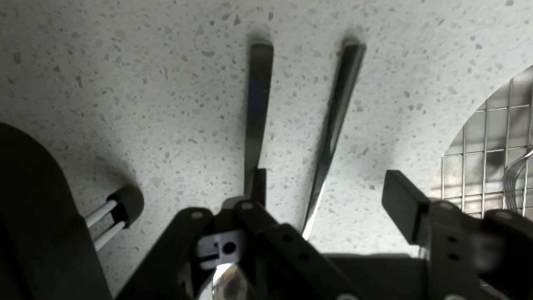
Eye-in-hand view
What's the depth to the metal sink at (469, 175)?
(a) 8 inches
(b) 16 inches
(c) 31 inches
b
